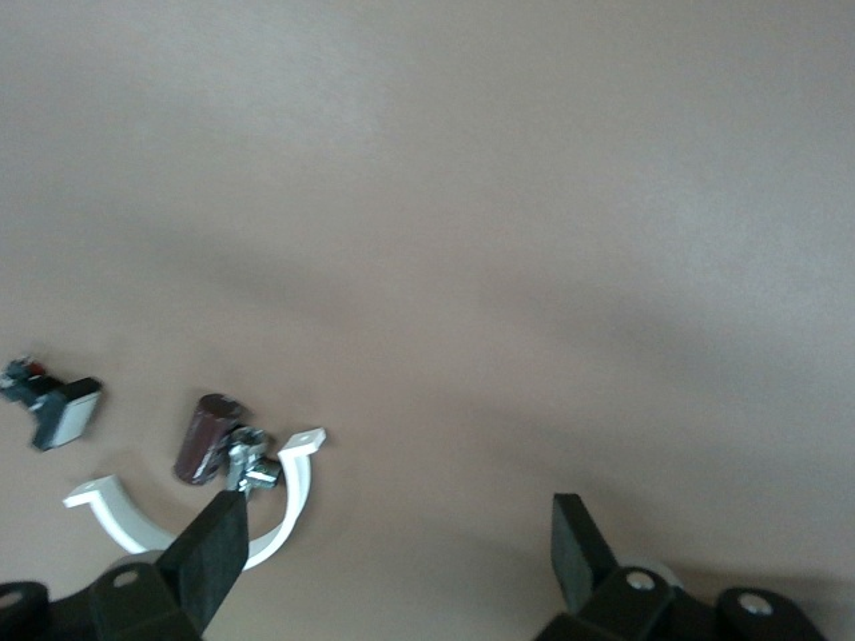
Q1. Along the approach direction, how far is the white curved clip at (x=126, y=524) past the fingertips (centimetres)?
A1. 21.7cm

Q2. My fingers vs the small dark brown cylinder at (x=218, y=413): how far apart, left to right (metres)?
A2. left 0.137m

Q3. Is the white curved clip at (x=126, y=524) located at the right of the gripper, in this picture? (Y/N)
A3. N

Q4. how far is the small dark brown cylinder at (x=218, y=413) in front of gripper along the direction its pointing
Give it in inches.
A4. 7.5in

